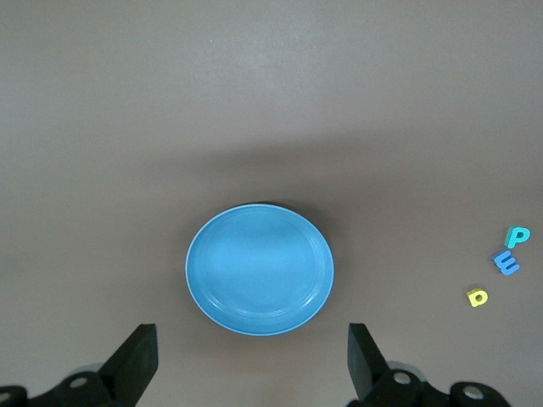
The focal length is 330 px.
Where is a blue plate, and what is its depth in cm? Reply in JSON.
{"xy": [260, 263], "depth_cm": 45.5}
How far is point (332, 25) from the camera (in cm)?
37.1
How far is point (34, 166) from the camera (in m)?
0.42
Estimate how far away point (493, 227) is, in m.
0.44
